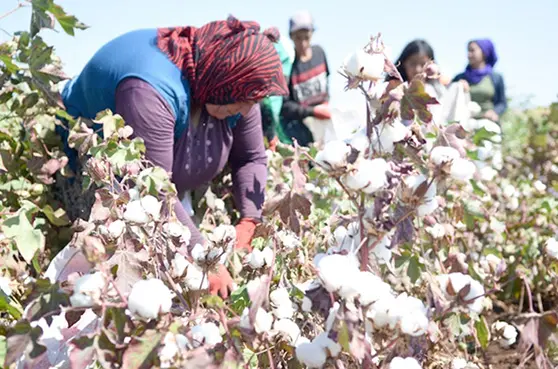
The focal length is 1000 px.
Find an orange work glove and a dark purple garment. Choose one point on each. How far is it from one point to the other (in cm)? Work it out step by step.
Orange work glove: pixel (245, 234), depth ≈ 301.5 cm
Dark purple garment: pixel (198, 148), depth ≈ 306.2 cm
Offset in the image plane ≈ 29.8 cm
Depth offset = 306.2 - 301.5 = 4.7 cm
Straight-line distance = √(offset in the image plane² + depth offset²) = √(29.8² + 4.7²) = 30.2 cm
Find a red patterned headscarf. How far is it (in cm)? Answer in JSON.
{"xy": [226, 60], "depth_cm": 282.1}
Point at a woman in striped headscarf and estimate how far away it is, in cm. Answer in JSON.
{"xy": [191, 107], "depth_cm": 299.6}
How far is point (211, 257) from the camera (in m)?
2.089
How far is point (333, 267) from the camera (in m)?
1.770
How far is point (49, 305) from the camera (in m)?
1.824
